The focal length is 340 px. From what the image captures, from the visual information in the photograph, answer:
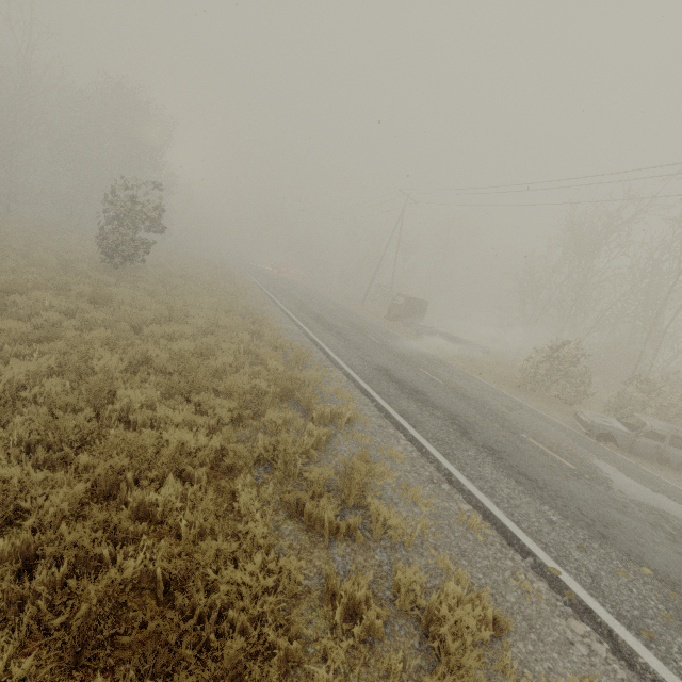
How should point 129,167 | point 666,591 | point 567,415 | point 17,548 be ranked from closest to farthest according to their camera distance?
point 17,548, point 666,591, point 567,415, point 129,167

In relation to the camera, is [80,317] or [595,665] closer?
[595,665]

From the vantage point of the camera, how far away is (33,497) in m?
3.83

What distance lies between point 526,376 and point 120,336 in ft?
51.8

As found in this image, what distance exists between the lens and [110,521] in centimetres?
401

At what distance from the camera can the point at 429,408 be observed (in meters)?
9.66

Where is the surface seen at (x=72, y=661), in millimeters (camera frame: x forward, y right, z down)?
(2709, -2129, 2544)

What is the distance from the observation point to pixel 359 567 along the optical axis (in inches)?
164

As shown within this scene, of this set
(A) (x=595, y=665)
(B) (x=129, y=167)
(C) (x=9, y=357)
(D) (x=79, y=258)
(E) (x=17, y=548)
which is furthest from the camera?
(B) (x=129, y=167)

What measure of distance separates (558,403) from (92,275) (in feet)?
68.4

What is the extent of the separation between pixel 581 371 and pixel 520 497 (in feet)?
35.4

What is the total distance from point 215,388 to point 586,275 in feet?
65.1

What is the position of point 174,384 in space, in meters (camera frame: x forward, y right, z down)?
(7.08, -3.46, 0.90)

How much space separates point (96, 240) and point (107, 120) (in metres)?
24.5

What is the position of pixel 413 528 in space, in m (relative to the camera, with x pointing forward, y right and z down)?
(5.09, 1.09, 2.79)

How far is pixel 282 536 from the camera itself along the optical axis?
441 centimetres

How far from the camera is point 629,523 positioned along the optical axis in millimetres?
6316

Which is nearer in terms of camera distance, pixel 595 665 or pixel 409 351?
pixel 595 665

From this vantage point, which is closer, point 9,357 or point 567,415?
point 9,357

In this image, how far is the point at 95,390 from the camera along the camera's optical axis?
6.36 metres

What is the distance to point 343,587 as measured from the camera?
11.5 feet

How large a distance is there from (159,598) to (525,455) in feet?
25.6

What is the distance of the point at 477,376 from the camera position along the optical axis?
16.4 meters
